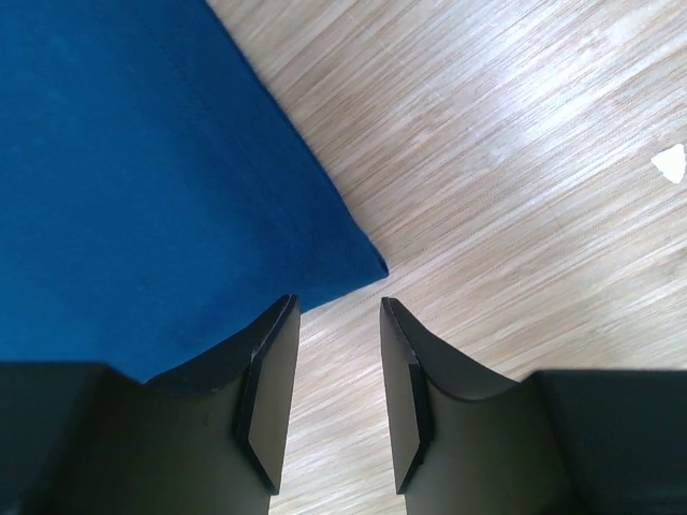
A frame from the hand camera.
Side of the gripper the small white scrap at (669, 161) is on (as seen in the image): right
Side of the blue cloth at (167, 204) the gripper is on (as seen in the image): right
